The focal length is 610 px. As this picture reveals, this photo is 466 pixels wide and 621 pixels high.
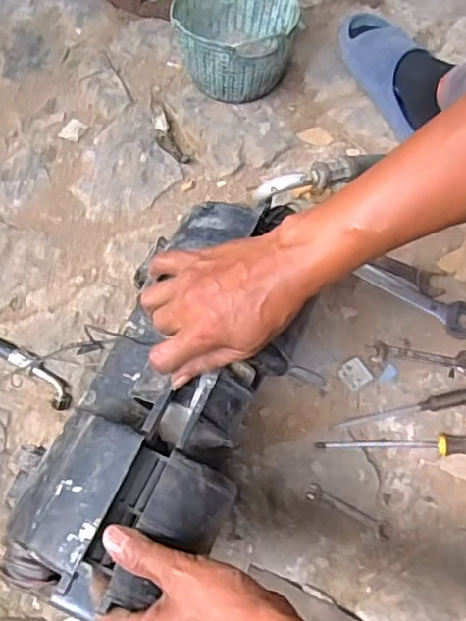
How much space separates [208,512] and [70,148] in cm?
65.2

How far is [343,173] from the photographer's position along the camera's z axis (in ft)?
1.773

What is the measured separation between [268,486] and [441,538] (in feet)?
0.672

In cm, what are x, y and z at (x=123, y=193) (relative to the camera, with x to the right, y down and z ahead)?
(-15.9, -17.9, 89.5)

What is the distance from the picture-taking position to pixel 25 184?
906mm

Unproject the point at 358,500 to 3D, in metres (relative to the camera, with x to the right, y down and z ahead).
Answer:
(0.149, 0.215, 0.722)

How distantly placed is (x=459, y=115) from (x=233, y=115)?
0.616 metres

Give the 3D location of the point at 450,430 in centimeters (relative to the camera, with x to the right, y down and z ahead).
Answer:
(27.2, 14.2, 75.3)

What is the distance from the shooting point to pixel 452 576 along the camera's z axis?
682 millimetres

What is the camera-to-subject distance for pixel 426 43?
0.997m

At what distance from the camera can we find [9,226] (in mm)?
888

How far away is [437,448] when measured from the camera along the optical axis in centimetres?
73.6

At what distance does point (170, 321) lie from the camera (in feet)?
1.549

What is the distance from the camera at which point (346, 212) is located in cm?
41.7

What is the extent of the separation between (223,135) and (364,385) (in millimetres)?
433

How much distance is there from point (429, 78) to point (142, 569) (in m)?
0.759

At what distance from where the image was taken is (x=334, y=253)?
421 millimetres
